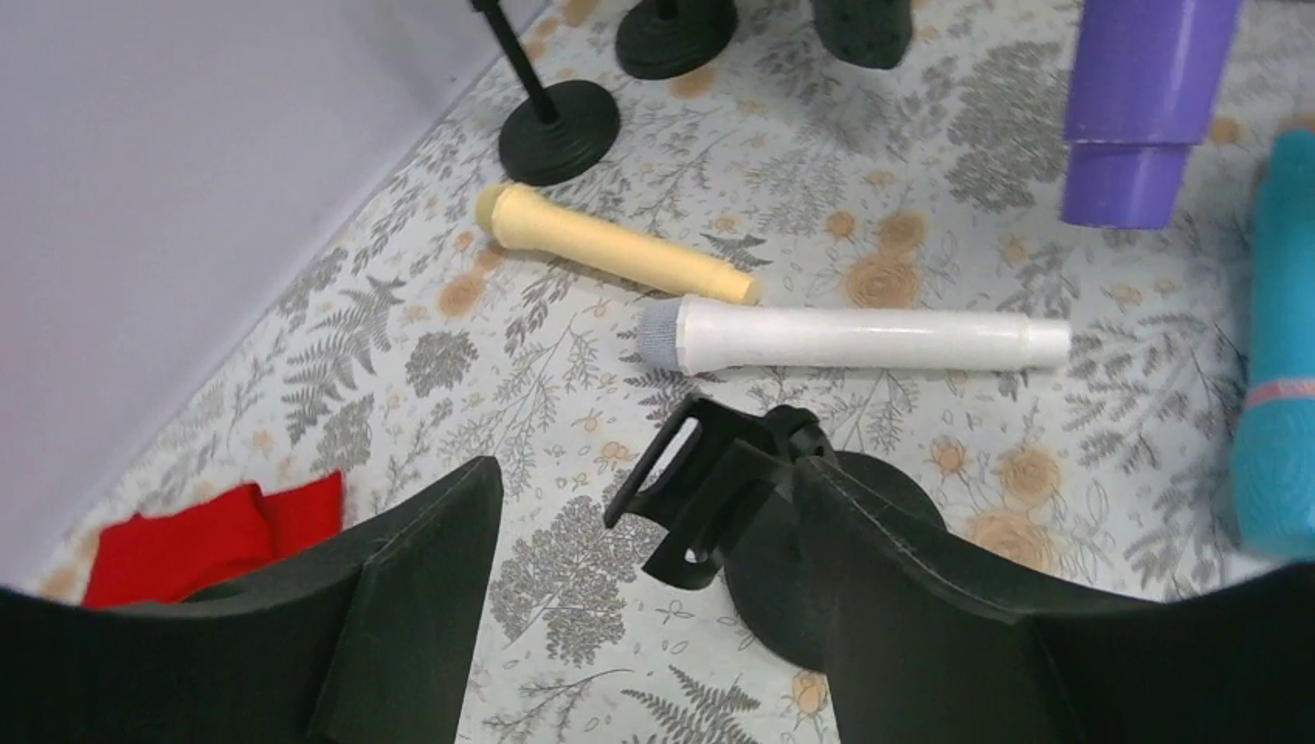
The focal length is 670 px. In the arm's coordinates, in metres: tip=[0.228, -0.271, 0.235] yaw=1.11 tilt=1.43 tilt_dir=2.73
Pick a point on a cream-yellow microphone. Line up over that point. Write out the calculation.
Cream-yellow microphone: at (528, 223)
Going straight down, the gripper lands at: (688, 510)
Offset right in the picture ≈ -0.156 m
Offset up in the picture ≈ 0.285 m
Picture right, in the arm's axes = (cos(yaw), sin(yaw)) = (cos(1.11), sin(1.11)) = (0.445, 0.896)
Picture up, in the arm's axes = (-sin(yaw), cos(yaw)) = (-0.896, 0.445)
Move = offset right × picture right + offset up × picture up = -0.156 × (0.445, 0.896) + 0.285 × (-0.896, 0.445) = (-0.325, -0.013) m
Target = tip + move = (0.228, -0.271) + (-0.325, -0.013) = (-0.097, -0.284) m
Distance to move = √((-0.325)² + (-0.013)²) = 0.325 m
Lined up before the move (within 0.02 m)? 0.325 ≥ 0.02, so no
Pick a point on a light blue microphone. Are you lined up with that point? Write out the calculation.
Light blue microphone: at (1272, 468)
Going straight down, the gripper lands at: (688, 510)
Offset right in the picture ≈ 0.206 m
Offset up in the picture ≈ 0.048 m
Picture right, in the arm's axes = (cos(yaw), sin(yaw)) = (cos(1.11), sin(1.11)) = (0.445, 0.896)
Picture up, in the arm's axes = (-sin(yaw), cos(yaw)) = (-0.896, 0.445)
Move = offset right × picture right + offset up × picture up = 0.206 × (0.445, 0.896) + 0.048 × (-0.896, 0.445) = (0.049, 0.206) m
Target = tip + move = (0.228, -0.271) + (0.049, 0.206) = (0.277, -0.065) m
Distance to move = √(0.049² + 0.206²) = 0.212 m
Lined up (within 0.02 m)? 0.212 ≥ 0.02, so no
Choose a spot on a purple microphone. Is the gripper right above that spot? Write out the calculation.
Purple microphone: at (1152, 42)
Going straight down, the gripper lands at: (688, 510)
Offset right in the picture ≈ 0.124 m
Offset up in the picture ≈ 0.084 m
Picture right, in the arm's axes = (cos(yaw), sin(yaw)) = (cos(1.11), sin(1.11)) = (0.445, 0.896)
Picture up, in the arm's axes = (-sin(yaw), cos(yaw)) = (-0.896, 0.445)
Move = offset right × picture right + offset up × picture up = 0.124 × (0.445, 0.896) + 0.084 × (-0.896, 0.445) = (-0.020, 0.148) m
Target = tip + move = (0.228, -0.271) + (-0.020, 0.148) = (0.208, -0.123) m
Distance to move = √((-0.020)² + 0.148²) = 0.149 m
Lined up (within 0.02 m)? 0.149 ≥ 0.02, so no
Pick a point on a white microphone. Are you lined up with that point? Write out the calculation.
White microphone: at (704, 334)
Going straight down, the gripper lands at: (688, 510)
Offset right in the picture ≈ -0.029 m (measured parallel to the ground, though from here the point appears right of the landing spot)
Offset up in the picture ≈ 0.161 m
Picture right, in the arm's axes = (cos(yaw), sin(yaw)) = (cos(1.11), sin(1.11)) = (0.445, 0.896)
Picture up, in the arm's axes = (-sin(yaw), cos(yaw)) = (-0.896, 0.445)
Move = offset right × picture right + offset up × picture up = -0.029 × (0.445, 0.896) + 0.161 × (-0.896, 0.445) = (-0.157, 0.046) m
Target = tip + move = (0.228, -0.271) + (-0.157, 0.046) = (0.071, -0.225) m
Distance to move = √((-0.157)² + 0.046²) = 0.164 m
Lined up (within 0.02 m)? 0.164 ≥ 0.02, so no
